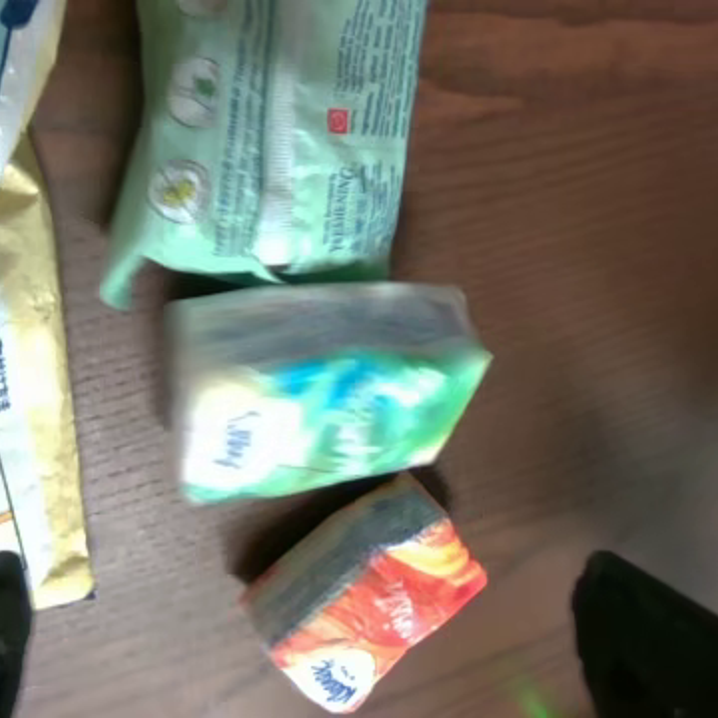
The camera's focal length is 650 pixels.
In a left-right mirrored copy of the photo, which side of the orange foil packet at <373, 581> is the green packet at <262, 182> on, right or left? Right.
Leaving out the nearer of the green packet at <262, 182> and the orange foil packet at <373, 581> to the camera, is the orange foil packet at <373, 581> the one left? Yes.
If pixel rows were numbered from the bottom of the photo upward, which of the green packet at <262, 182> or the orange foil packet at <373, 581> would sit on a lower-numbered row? The orange foil packet.
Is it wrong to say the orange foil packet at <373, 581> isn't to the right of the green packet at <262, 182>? Yes.
